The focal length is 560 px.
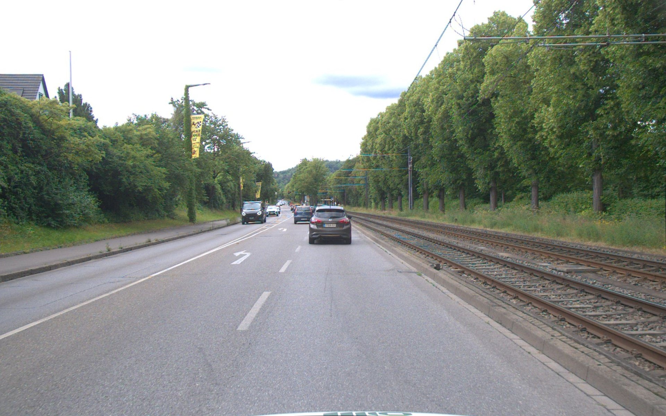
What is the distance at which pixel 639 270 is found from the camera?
41.7 ft

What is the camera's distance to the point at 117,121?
3343 cm

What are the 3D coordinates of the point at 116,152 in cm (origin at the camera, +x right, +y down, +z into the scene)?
(-1249, -278, 3148)

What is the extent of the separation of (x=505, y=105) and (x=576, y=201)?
7.60 metres

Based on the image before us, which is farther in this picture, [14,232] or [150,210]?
[150,210]

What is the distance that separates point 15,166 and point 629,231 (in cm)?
2270

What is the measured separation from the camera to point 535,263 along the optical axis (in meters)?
15.3

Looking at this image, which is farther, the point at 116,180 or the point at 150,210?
the point at 150,210

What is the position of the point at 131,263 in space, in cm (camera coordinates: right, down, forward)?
(-603, 165, 1631)

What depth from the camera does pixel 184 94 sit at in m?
46.0

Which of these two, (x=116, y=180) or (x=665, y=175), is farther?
(x=116, y=180)

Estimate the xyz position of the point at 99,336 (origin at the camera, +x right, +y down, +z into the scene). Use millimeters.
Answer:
(-2811, 1476, 6577)

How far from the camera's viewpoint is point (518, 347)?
6136mm

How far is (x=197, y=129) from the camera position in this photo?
4588cm

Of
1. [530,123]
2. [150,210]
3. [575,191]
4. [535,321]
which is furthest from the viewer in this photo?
[150,210]

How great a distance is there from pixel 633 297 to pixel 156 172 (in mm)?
29218

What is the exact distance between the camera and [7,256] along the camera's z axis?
1769 centimetres

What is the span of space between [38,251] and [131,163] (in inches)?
477

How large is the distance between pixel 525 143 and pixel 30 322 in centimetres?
3086

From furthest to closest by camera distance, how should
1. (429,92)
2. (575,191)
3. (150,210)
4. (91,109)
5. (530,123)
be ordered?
(91,109) → (429,92) → (150,210) → (530,123) → (575,191)

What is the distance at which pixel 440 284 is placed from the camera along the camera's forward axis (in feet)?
36.3

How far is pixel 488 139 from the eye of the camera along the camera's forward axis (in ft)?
136

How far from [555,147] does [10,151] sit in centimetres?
2617
